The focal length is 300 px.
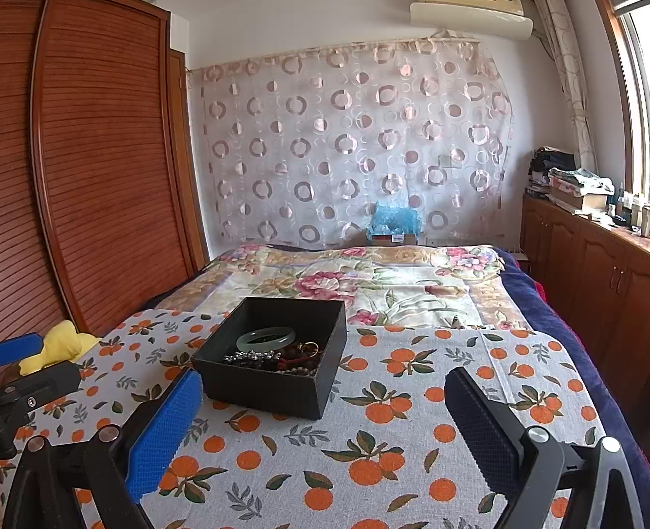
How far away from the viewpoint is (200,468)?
0.645 ft

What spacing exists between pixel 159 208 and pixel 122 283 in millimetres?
391

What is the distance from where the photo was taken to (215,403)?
0.893 feet

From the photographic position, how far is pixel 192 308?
0.97 m

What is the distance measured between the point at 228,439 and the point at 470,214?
2096mm

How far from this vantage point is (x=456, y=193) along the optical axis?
6.270ft

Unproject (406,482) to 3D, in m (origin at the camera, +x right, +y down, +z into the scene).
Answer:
(0.063, 0.163, 0.177)

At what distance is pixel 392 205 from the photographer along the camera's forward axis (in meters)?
2.08

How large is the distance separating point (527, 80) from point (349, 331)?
2.31 metres

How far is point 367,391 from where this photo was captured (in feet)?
0.91

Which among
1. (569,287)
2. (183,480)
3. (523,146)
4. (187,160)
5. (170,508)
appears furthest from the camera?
(187,160)

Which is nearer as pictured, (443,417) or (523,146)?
(443,417)

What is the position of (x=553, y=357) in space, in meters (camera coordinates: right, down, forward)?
(0.274, 0.104, 0.268)

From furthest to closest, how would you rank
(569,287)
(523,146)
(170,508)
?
(523,146) → (569,287) → (170,508)

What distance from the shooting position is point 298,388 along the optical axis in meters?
0.23

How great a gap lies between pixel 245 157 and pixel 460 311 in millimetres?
1857

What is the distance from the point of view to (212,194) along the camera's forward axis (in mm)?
2257

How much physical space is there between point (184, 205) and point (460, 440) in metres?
1.48

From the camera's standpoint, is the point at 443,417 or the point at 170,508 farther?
the point at 443,417

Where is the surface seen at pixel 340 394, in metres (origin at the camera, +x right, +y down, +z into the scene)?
(0.016, 0.128, 0.276)

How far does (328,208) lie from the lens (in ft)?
7.05

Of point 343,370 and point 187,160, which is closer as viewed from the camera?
point 343,370

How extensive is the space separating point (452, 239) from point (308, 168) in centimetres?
114.2
